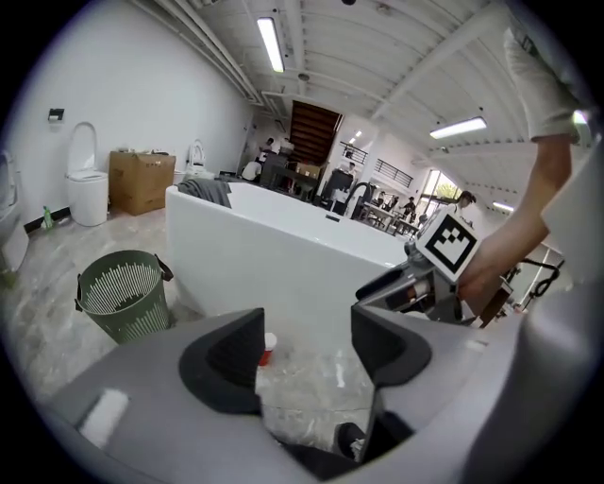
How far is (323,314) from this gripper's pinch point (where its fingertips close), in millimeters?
413

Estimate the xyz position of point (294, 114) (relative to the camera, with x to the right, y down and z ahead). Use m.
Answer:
(-0.255, -3.151, 2.925)

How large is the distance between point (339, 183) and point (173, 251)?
3.273 m

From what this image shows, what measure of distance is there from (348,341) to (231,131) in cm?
425.1

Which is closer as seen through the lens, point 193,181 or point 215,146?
point 193,181

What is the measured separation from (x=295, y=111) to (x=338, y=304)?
4.158m

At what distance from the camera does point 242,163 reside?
3.750 meters

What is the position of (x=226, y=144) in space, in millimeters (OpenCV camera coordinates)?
(-1872, -2279, 2777)

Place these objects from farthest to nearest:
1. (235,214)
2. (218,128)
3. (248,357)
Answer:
(218,128) > (235,214) > (248,357)

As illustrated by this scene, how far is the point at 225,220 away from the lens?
1.218 feet

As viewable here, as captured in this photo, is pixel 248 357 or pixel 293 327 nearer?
pixel 248 357

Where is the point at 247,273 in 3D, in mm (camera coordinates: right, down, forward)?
(-181, 106, 429)

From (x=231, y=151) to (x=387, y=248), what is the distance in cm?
401.8

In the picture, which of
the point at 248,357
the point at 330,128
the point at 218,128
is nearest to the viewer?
the point at 248,357

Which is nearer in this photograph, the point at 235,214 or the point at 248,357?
the point at 248,357

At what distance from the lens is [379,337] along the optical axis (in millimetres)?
60

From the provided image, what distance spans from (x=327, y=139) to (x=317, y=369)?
4308mm

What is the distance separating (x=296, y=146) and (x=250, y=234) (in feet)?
13.786

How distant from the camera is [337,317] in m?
0.466

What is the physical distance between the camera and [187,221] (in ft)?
1.267

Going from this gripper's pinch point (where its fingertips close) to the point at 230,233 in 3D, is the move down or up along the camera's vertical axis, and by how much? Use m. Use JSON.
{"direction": "up", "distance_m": 0.074}

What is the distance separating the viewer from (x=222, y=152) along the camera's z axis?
9.152 ft

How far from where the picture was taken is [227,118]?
7.885 ft

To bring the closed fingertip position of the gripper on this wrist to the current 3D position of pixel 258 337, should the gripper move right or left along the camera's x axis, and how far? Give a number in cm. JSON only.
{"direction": "left", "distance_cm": 3.5}

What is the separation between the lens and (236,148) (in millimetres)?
3248

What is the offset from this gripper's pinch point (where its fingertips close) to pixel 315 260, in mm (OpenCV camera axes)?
(21, 2, 280)

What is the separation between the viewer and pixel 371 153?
277.1 centimetres
